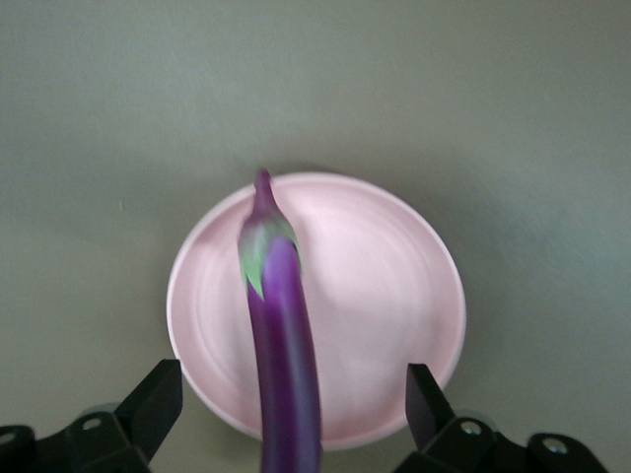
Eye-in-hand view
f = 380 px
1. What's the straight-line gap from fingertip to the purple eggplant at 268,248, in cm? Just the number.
8.2
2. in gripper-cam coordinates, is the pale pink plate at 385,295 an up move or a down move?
up
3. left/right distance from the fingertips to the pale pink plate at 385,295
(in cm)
5.6 right
